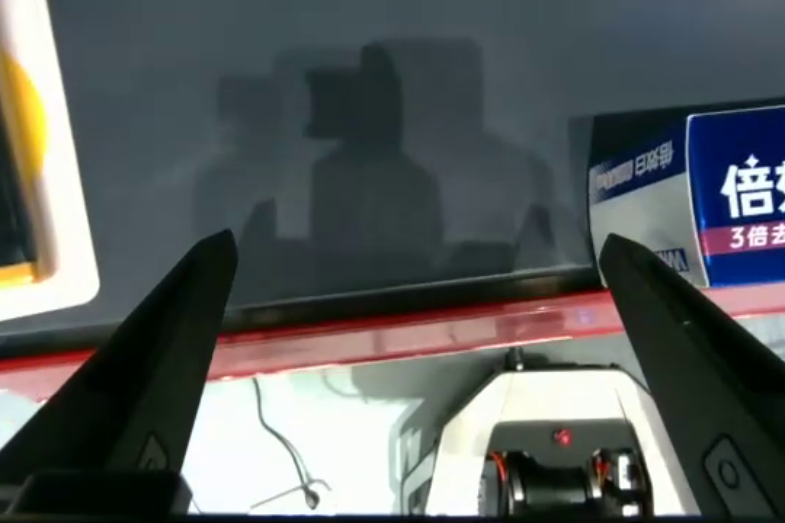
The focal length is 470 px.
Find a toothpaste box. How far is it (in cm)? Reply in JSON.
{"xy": [724, 191], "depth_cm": 12.0}
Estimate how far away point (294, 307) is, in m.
0.175
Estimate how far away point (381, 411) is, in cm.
104.3
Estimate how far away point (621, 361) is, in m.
0.837
